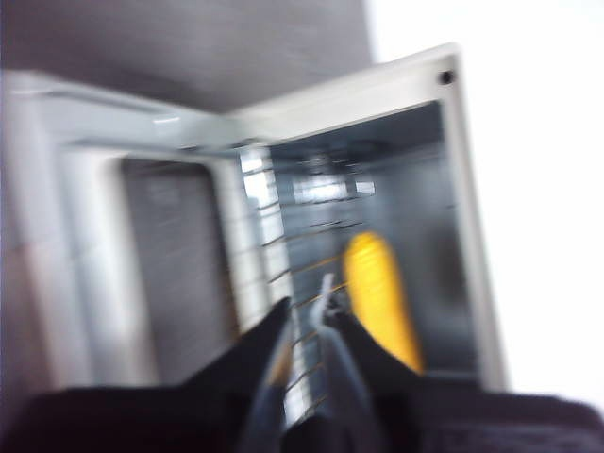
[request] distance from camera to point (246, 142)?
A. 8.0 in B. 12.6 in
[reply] B
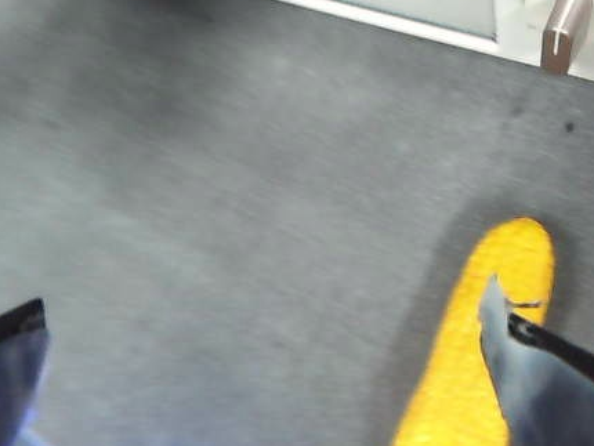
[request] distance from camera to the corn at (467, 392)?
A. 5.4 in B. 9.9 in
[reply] B
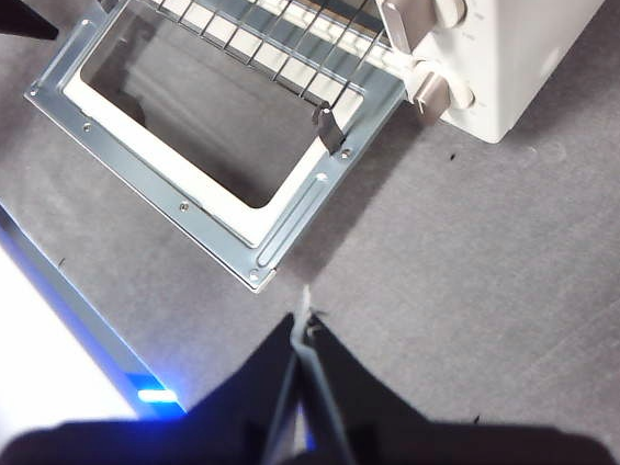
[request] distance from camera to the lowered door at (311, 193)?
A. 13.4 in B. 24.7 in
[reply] A
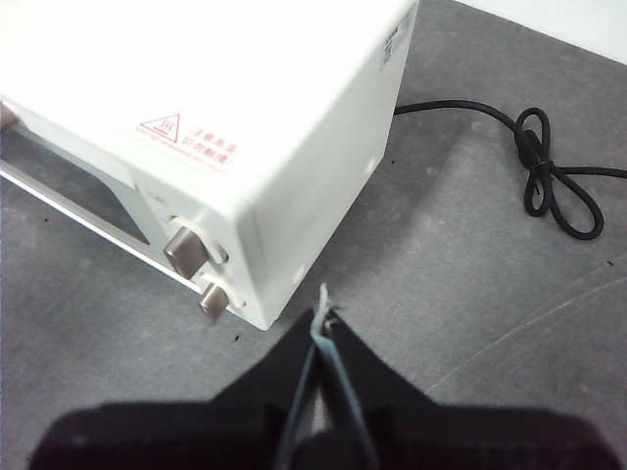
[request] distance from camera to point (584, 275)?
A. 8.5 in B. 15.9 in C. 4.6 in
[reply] B
